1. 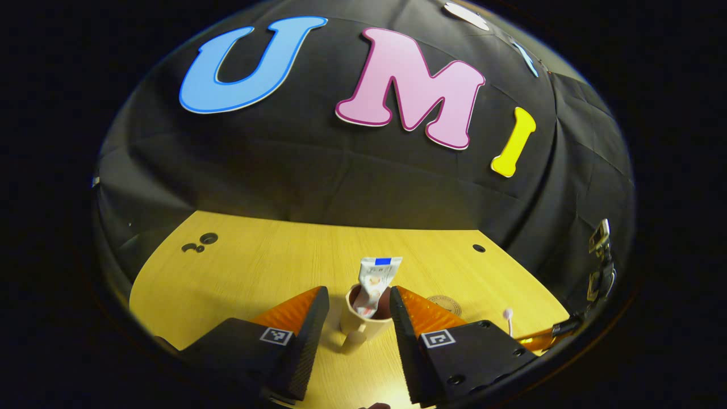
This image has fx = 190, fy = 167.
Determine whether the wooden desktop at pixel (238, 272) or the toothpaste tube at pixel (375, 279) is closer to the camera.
Of the wooden desktop at pixel (238, 272) and the toothpaste tube at pixel (375, 279), nearest the camera position is the toothpaste tube.
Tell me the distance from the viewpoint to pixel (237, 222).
The scene depth at pixel (237, 222) is 43.2 centimeters.
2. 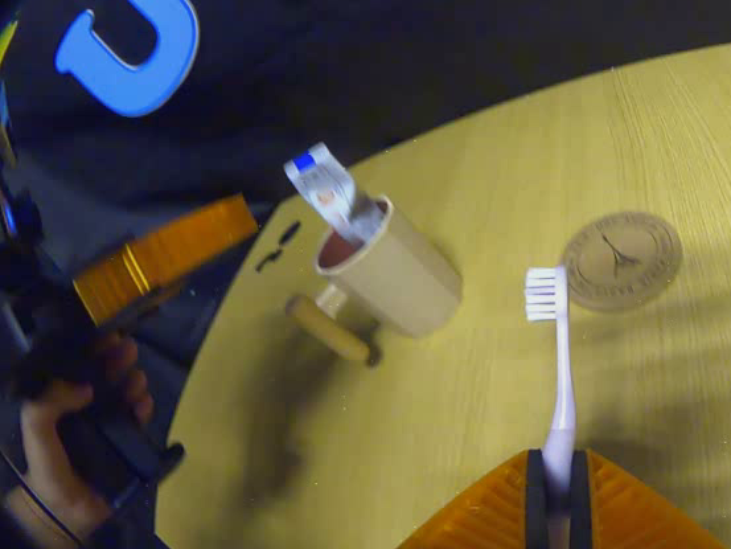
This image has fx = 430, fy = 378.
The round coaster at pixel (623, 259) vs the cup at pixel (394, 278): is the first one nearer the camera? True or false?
true
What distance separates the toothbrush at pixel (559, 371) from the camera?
The depth of the toothbrush at pixel (559, 371) is 13.2 centimeters.
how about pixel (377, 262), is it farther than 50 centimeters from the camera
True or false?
false
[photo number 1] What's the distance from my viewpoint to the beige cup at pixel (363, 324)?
The z-distance from the camera to the beige cup at pixel (363, 324) is 17.7 centimeters.
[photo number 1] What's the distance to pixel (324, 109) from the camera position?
Looking through the camera, pixel (324, 109) is about 30.7 centimeters away.
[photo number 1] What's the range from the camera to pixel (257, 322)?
The depth of pixel (257, 322) is 7.3 centimeters.
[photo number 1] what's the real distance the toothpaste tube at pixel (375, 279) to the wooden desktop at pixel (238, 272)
The toothpaste tube at pixel (375, 279) and the wooden desktop at pixel (238, 272) are 28.7 centimeters apart.
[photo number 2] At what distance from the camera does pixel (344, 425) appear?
Seen from the camera, pixel (344, 425) lies at a depth of 35.1 centimeters.
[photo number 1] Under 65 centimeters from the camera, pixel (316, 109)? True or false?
true
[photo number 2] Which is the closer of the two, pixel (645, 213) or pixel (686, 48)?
Of pixel (645, 213) and pixel (686, 48), nearest the camera position is pixel (645, 213).
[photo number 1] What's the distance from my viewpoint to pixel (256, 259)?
The distance from the camera to pixel (256, 259) is 33.5 centimeters.
